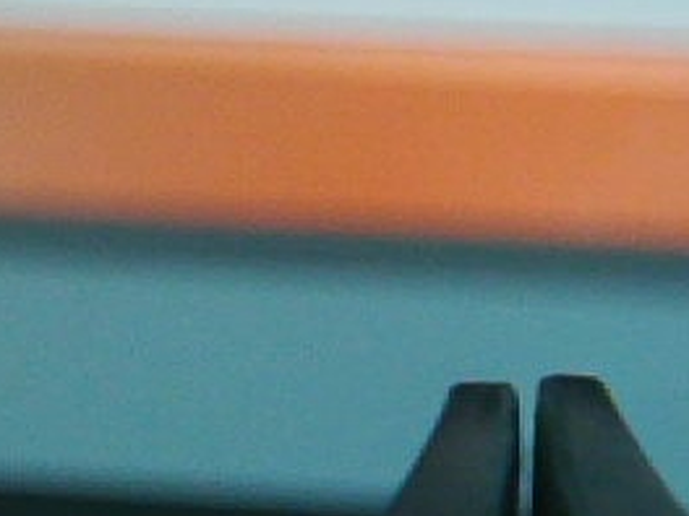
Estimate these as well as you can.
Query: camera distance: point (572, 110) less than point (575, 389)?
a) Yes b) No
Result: b
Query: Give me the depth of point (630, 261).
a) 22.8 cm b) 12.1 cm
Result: a
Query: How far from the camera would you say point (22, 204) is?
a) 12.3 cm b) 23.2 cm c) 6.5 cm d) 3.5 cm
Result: b
